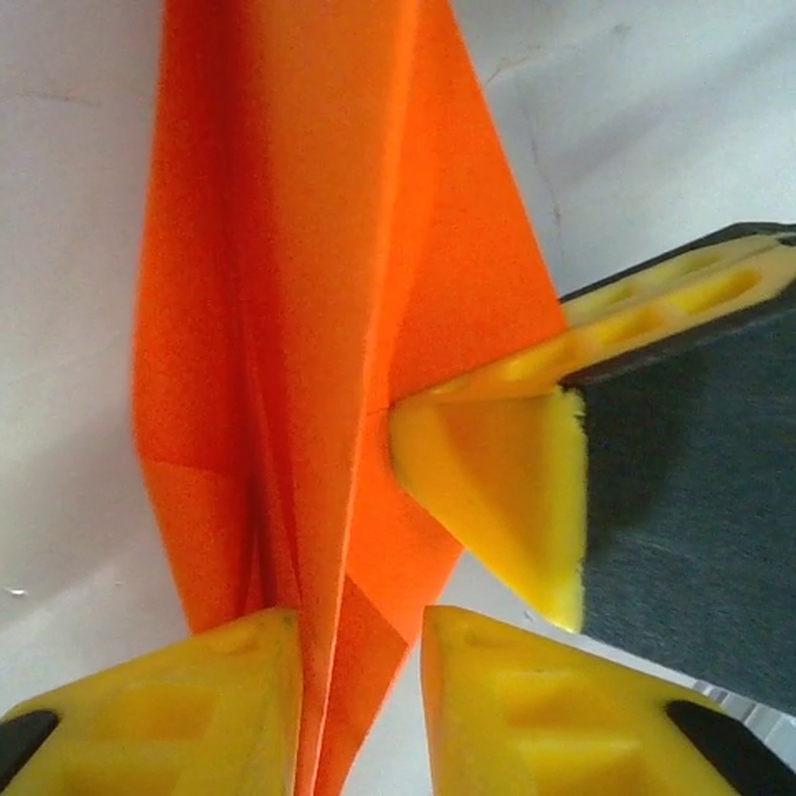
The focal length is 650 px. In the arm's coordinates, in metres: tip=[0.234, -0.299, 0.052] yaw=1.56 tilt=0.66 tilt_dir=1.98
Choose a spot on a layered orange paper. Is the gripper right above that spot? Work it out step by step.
Layered orange paper: at (410, 223)
Spot straight below the gripper: (284, 579)
Gap right in the picture: about 0.012 m
Gap up in the picture: about 0.058 m
Picture right, in the arm's axes = (cos(yaw), sin(yaw)) = (cos(1.56), sin(1.56)) = (0.011, 1.000)
Picture up, in the arm's axes = (-sin(yaw), cos(yaw)) = (-1.000, 0.011)
Move = gap right * picture right + gap up * picture up = 0.012 * (0.011, 1.000) + 0.058 * (-1.000, 0.011) = (-0.058, 0.013) m
Target = tip + move = (0.234, -0.299) + (-0.058, 0.013) = (0.176, -0.286) m
Distance to move = sqrt((-0.058)^2 + 0.013^2) = 0.059 m
Lined up (within 0.02 m)? 0.059 >= 0.02, so no
